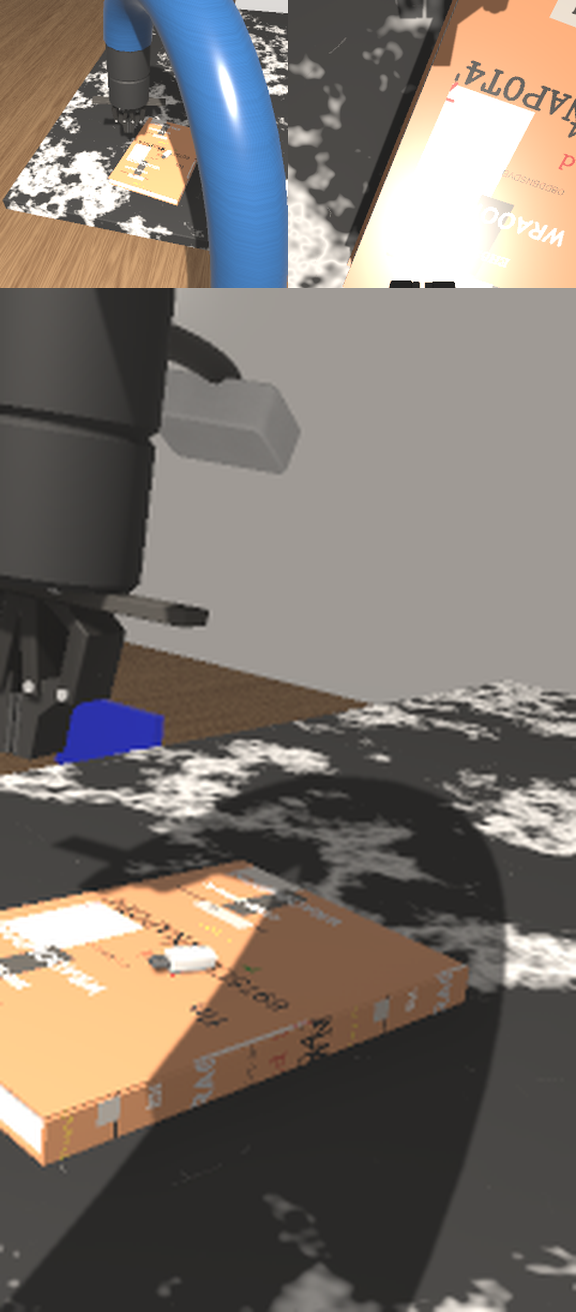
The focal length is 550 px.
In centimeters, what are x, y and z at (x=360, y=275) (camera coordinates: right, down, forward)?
(-3.3, 6.1, 25.5)

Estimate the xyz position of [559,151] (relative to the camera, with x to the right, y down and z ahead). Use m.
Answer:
(0.051, 0.003, 0.223)

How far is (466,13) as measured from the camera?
0.643ft

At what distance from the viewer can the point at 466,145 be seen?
0.727ft

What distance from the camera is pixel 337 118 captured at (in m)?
0.234

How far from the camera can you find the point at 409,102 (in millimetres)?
230

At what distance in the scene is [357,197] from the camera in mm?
254

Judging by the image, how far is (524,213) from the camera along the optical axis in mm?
238

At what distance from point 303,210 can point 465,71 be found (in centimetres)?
10.6

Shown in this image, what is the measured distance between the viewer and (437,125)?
21.8cm

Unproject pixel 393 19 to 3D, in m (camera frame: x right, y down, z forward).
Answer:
(-0.015, -0.048, 0.213)

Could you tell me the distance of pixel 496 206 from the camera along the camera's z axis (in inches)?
9.28

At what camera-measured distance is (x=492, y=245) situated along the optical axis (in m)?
0.246
